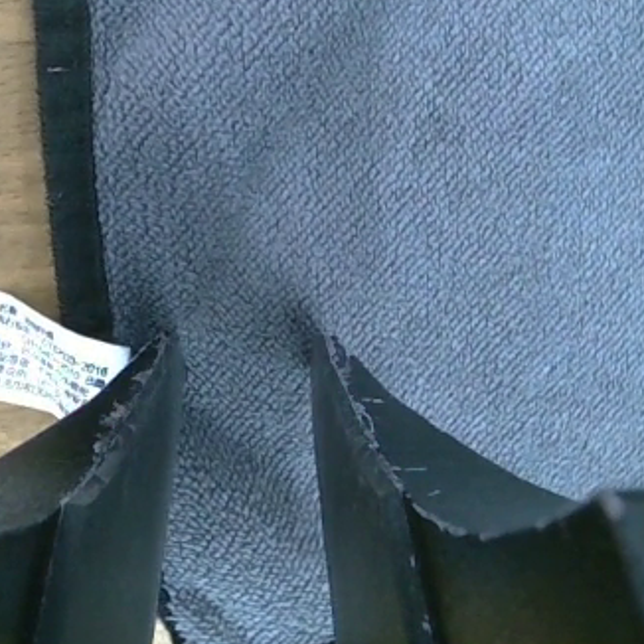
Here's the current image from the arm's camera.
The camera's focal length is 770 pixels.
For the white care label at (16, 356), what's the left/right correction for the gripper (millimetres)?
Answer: Should be 42 millimetres to the left.
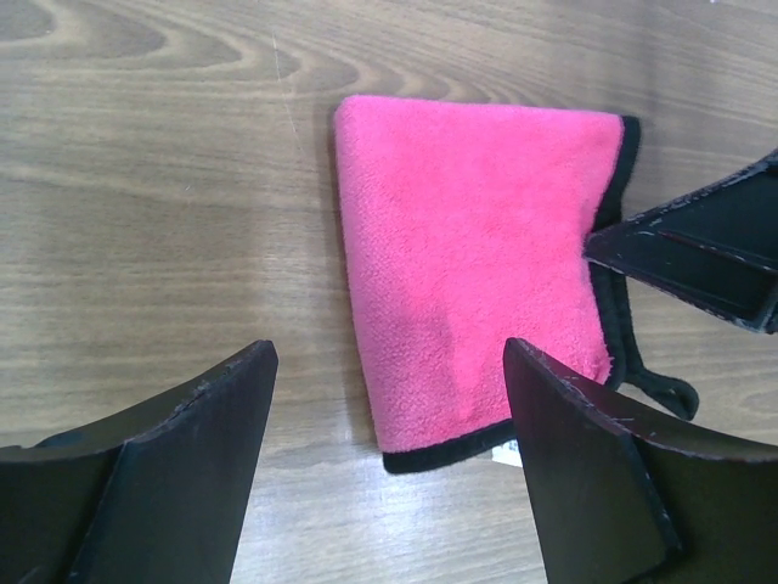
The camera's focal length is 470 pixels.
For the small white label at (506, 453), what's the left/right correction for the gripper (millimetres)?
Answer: Should be 57 millimetres to the right.
